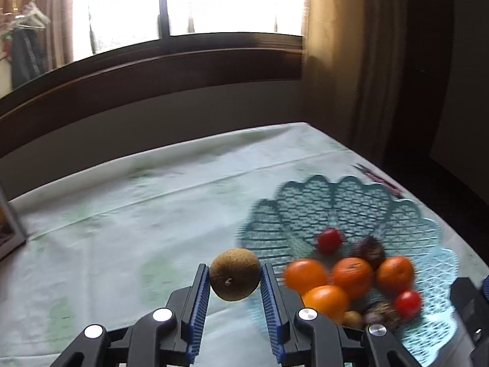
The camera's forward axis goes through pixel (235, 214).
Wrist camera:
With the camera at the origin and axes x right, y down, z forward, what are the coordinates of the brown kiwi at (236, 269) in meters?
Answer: (0.001, 0.028, 0.109)
